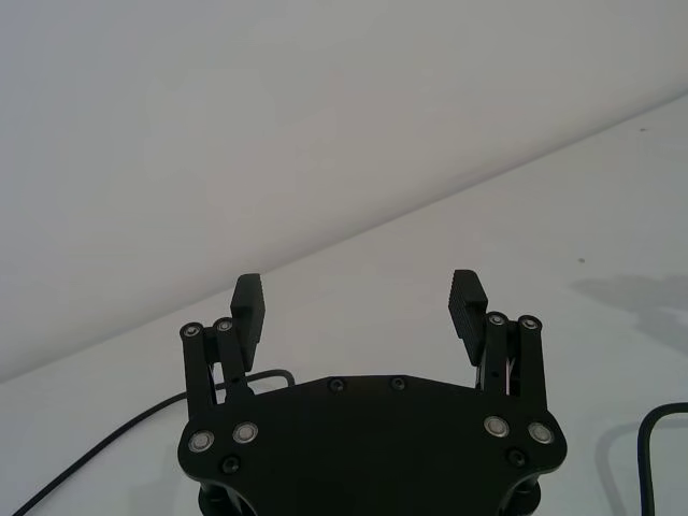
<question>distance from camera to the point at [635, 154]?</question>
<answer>about 524 mm</answer>
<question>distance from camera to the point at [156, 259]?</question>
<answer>about 413 mm</answer>
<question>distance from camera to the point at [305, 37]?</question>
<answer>about 400 mm</answer>
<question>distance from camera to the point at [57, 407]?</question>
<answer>about 399 mm</answer>
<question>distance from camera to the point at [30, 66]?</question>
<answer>about 316 mm</answer>
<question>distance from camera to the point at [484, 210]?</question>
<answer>about 505 mm</answer>
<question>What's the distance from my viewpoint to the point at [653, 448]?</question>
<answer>about 258 mm</answer>
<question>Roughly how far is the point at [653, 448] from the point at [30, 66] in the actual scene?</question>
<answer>about 504 mm</answer>
